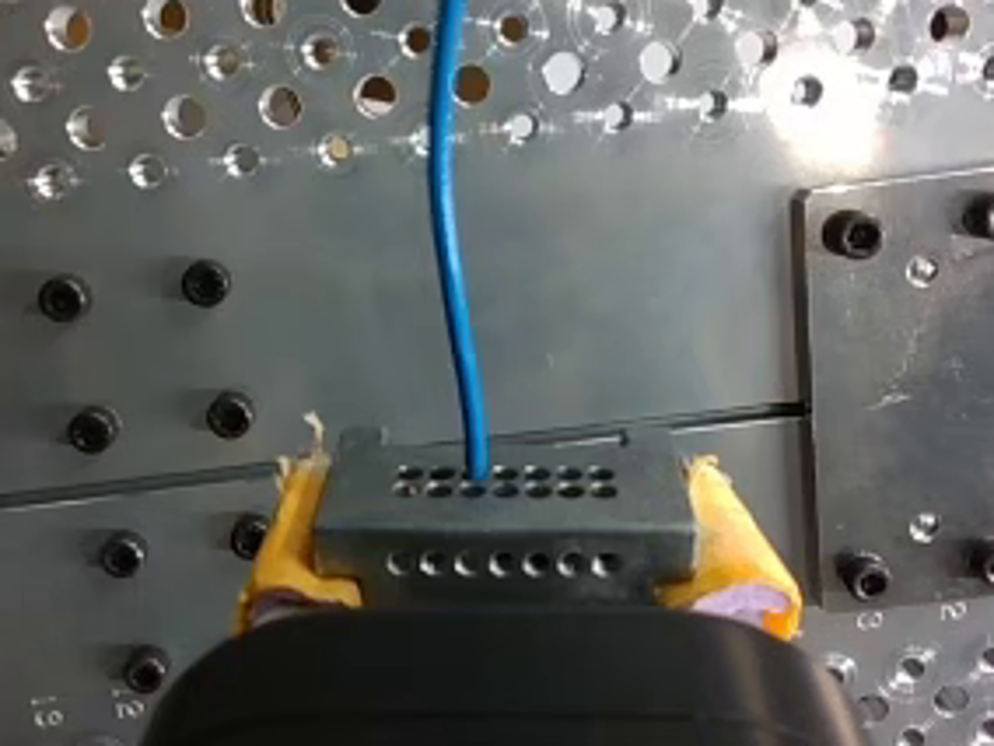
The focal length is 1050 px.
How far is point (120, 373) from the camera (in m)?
0.235
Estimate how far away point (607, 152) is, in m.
0.225
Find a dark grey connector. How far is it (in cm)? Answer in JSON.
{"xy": [502, 520], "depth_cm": 10.9}
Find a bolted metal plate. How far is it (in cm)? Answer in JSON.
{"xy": [918, 380], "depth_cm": 23.6}
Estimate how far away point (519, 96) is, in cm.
22.1
